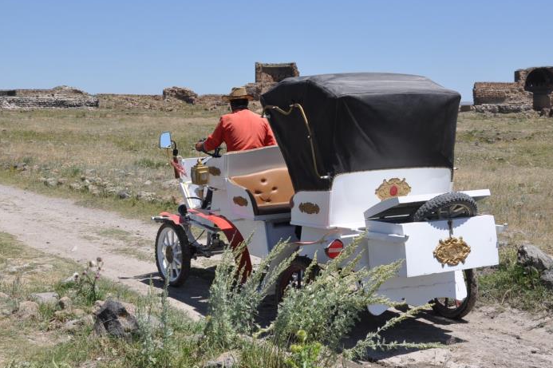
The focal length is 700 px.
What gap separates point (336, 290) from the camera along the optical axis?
467cm

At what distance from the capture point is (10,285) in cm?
739

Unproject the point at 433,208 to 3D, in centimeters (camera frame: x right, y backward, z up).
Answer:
(131, -582, -21)

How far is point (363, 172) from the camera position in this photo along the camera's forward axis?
636 centimetres

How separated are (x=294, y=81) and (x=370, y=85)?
0.76m

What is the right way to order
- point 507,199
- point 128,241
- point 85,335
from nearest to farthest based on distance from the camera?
point 85,335 < point 128,241 < point 507,199

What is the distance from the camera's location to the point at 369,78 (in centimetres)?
667

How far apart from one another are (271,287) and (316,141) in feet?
5.61

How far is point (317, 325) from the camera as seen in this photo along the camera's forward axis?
476 centimetres

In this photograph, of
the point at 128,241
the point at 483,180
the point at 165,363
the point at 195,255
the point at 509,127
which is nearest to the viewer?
the point at 165,363

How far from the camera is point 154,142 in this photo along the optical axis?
2702cm

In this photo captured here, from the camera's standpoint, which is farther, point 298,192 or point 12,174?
point 12,174

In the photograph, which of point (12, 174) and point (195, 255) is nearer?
point (195, 255)

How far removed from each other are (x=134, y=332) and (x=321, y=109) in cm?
254

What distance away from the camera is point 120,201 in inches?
560

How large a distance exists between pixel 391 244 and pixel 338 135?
109cm

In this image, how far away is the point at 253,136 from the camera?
793 centimetres

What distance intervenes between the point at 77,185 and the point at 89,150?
28.0ft

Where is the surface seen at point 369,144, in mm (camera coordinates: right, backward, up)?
(853, -6344, 358)

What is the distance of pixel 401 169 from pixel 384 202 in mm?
650

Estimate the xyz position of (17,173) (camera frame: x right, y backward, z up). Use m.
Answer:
(-6.74, -18.16, 0.27)

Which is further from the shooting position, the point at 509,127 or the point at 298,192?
the point at 509,127

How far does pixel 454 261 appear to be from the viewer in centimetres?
598
